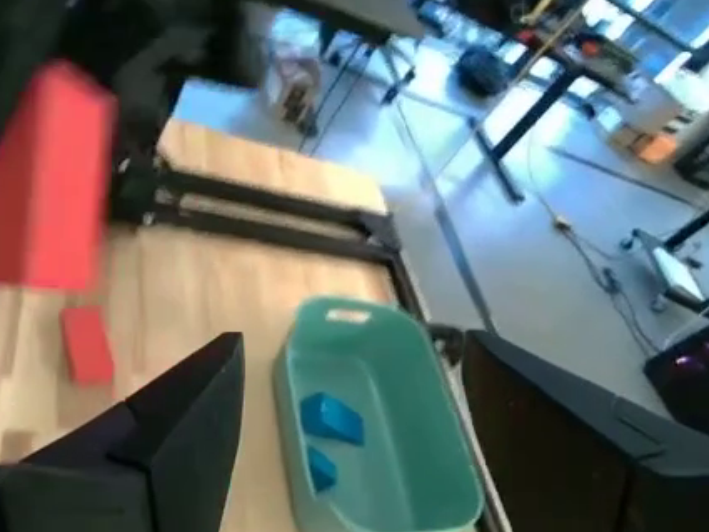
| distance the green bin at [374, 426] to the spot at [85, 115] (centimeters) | 44.3 |
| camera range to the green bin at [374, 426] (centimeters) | 53.4 |
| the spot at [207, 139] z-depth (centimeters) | 67.9 |
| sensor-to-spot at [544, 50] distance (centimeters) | 238.9 |
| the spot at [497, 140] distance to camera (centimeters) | 364.2 |
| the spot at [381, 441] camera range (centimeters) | 52.7 |
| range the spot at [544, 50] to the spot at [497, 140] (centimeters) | 126.3 |
